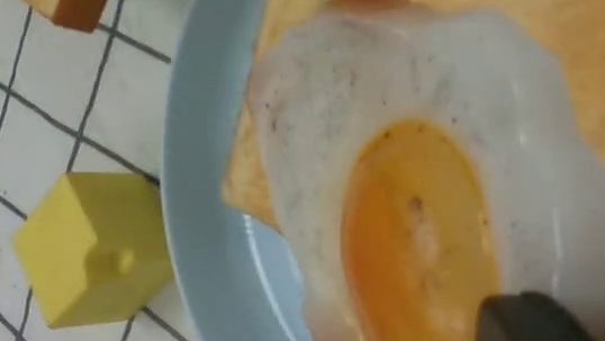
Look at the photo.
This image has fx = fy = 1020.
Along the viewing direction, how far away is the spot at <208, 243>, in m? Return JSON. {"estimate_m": 0.306}
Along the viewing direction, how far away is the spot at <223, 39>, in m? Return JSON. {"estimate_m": 0.308}
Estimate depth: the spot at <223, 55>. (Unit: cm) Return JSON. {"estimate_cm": 30.9}
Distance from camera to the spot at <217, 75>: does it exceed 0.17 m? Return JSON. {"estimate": true}
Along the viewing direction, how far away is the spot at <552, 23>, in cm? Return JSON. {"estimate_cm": 22.8}
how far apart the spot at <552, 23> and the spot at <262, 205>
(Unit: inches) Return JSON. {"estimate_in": 3.8}
